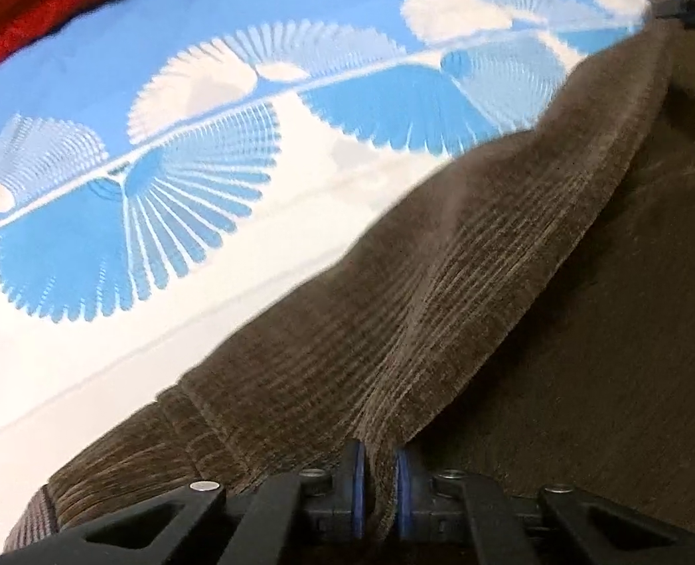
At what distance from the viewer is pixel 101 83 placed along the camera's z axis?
476mm

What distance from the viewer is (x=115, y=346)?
289 mm

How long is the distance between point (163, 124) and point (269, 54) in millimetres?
135

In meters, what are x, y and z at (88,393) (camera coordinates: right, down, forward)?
(-0.162, 0.065, 0.272)

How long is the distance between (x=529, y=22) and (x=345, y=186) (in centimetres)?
34.9

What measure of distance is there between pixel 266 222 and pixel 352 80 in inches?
7.14

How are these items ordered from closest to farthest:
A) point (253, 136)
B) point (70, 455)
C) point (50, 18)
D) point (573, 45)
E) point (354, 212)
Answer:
1. point (70, 455)
2. point (354, 212)
3. point (253, 136)
4. point (573, 45)
5. point (50, 18)

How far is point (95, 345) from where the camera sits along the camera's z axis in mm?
290

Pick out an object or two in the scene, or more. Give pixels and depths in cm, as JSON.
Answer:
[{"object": "bed", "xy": [65, 354], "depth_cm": 28.8}]

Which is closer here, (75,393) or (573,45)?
(75,393)

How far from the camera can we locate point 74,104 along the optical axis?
1.504 feet

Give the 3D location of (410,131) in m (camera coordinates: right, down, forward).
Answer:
(0.049, -0.121, 0.381)

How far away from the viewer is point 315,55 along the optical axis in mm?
459

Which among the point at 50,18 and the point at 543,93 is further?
the point at 50,18

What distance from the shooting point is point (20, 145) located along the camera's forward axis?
42.8 centimetres

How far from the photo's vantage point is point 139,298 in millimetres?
308

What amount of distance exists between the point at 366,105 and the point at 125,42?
1.178 ft

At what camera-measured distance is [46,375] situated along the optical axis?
0.280 m
